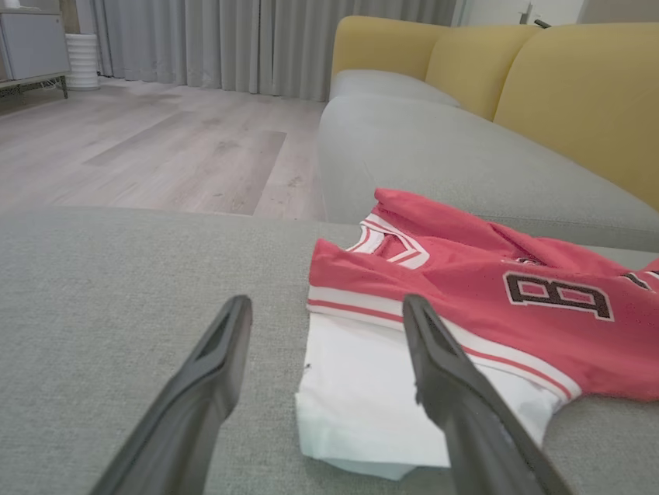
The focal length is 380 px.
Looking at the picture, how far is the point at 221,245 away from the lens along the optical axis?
1.038 feet

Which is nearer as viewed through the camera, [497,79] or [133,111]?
[497,79]

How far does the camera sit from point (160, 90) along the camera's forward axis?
3078mm

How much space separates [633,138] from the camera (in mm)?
827

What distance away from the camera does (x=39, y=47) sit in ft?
6.96

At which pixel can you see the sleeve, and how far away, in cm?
(364, 392), 18.0 cm

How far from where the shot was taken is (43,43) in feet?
7.03

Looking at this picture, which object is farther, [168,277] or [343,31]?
[343,31]

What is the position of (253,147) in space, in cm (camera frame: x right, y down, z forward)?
(-38.4, -50.2, 193.8)

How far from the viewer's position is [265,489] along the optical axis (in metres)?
0.14

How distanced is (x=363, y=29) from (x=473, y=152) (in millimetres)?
2196

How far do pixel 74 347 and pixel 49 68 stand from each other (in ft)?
9.01

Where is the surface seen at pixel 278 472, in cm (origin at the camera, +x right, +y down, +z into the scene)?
(-2.1, 9.3, 14.9)

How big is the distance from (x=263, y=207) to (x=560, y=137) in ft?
3.04

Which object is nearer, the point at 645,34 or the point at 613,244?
the point at 613,244

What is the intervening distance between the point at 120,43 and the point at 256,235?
12.407 ft

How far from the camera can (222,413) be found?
0.08 meters

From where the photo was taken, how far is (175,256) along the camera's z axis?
29.4 centimetres
